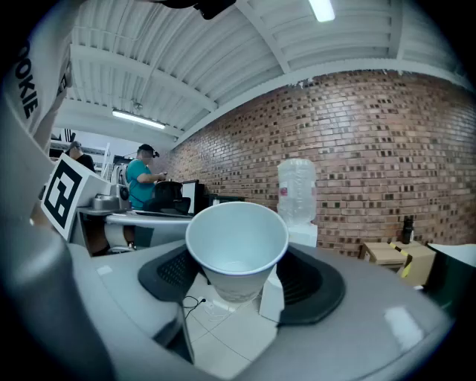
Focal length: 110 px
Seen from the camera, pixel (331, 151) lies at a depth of 0.79 meters.
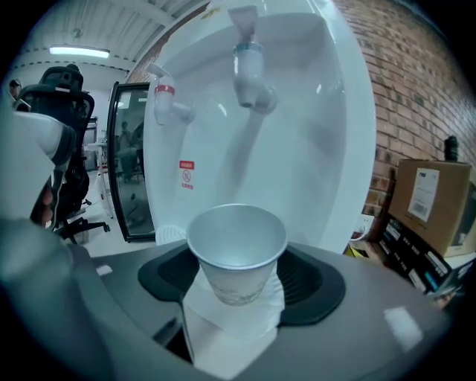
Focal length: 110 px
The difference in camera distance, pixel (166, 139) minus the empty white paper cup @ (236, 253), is 0.06 meters.
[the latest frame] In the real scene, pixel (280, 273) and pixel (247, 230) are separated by 0.04 meters, point to point.
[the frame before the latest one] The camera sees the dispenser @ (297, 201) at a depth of 0.64 meters.
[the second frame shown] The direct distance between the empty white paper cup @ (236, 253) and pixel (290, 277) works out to 0.05 meters.
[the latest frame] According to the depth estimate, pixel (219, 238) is 0.09 meters from the camera.
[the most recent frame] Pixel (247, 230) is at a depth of 0.09 meters.
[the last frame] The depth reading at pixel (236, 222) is 0.09 meters.
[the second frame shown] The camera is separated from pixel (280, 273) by 0.07 meters.
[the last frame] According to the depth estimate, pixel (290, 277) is 0.06 meters from the camera.
